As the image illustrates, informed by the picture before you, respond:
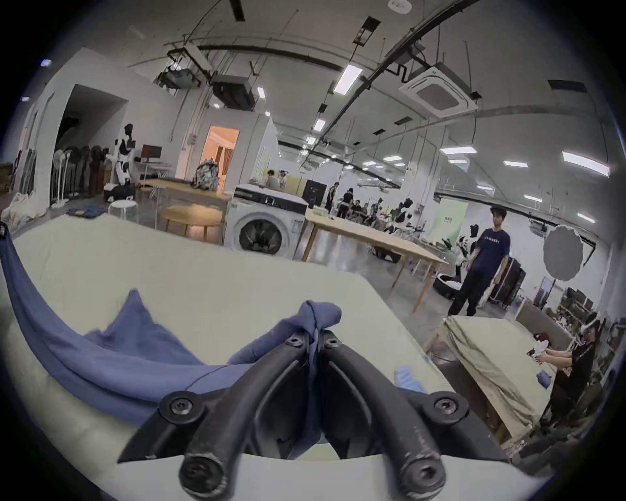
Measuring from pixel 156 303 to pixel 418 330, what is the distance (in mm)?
2241

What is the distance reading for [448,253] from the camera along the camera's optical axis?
136.30 inches

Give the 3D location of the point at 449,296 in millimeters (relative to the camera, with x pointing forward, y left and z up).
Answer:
(2887, -2644, -885)

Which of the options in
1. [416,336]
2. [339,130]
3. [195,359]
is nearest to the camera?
[195,359]

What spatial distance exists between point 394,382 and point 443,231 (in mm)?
5030

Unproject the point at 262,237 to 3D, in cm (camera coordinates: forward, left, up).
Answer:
(148.4, 41.4, 10.6)

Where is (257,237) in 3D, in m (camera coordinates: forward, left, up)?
(1.481, 0.458, 0.104)

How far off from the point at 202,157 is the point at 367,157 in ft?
23.257

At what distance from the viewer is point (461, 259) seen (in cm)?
286.1

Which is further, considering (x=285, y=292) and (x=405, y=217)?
(x=405, y=217)

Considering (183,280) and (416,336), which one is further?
(416,336)

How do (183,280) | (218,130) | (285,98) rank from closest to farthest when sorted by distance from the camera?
(183,280) → (218,130) → (285,98)

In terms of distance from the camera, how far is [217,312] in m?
0.476

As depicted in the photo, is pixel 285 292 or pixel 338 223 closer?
pixel 285 292

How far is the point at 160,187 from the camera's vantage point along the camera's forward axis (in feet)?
3.850

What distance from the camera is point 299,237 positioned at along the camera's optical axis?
1.494 m

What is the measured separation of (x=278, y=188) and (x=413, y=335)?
5.593 m

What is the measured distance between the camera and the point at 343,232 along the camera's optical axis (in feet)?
4.974

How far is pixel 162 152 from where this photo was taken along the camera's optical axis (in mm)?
4019

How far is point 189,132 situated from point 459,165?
1072.4cm

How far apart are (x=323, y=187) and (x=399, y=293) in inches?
252.82

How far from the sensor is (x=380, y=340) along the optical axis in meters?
0.571

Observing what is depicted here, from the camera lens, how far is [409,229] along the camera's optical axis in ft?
12.827
